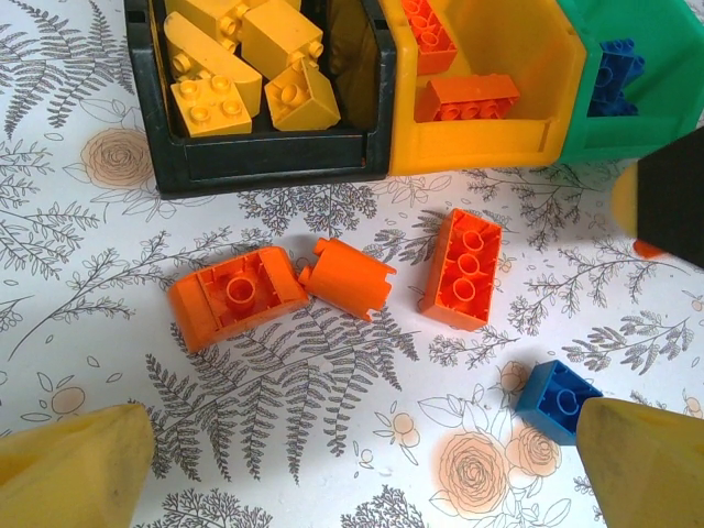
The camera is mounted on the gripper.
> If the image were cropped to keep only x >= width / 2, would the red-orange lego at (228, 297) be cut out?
yes
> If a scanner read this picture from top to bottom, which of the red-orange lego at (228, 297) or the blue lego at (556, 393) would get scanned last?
the blue lego
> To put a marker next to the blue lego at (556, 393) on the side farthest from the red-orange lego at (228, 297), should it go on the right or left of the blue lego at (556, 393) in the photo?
right
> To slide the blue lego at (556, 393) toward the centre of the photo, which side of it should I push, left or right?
right
